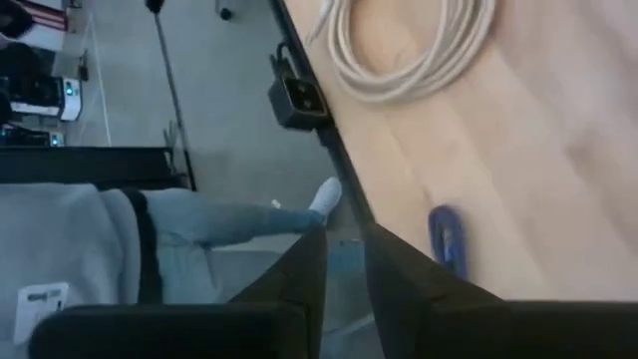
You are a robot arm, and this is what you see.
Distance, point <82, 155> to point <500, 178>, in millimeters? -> 2507
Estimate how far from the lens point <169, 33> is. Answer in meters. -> 2.637
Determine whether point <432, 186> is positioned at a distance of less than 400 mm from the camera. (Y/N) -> Y
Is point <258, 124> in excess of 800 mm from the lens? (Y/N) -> Y
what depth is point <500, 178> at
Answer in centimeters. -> 22.5
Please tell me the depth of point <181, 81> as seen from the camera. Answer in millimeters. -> 2484
